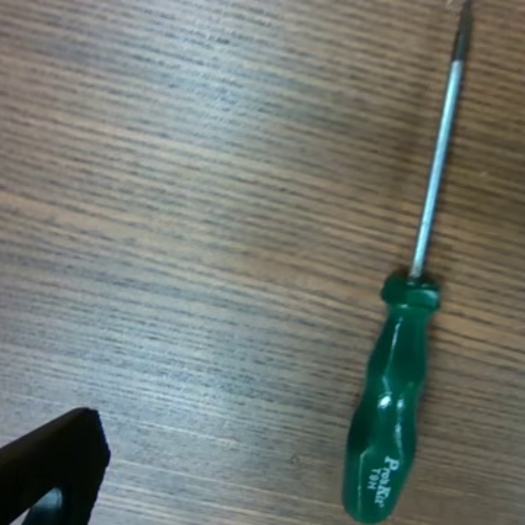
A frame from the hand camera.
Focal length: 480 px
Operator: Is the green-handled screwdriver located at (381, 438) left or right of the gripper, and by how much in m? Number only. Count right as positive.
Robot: 0.014
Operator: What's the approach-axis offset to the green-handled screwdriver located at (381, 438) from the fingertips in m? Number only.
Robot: 0.022
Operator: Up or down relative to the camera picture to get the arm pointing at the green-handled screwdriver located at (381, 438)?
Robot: down
